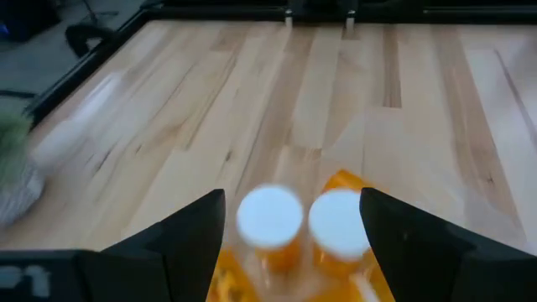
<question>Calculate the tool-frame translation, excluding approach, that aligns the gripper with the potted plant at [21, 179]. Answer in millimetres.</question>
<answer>Move 267 millimetres left and 63 millimetres down.</answer>
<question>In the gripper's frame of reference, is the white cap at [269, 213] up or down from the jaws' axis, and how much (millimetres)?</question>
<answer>Go 47 millimetres down.</answer>
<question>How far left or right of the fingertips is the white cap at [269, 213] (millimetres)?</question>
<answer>Estimate: 11 millimetres left.</answer>
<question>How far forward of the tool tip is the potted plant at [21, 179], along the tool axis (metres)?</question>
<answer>0.154 metres in the pointing direction.</answer>
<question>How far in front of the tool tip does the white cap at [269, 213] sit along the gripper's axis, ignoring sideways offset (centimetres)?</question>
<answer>Something like 6.5 centimetres.</answer>
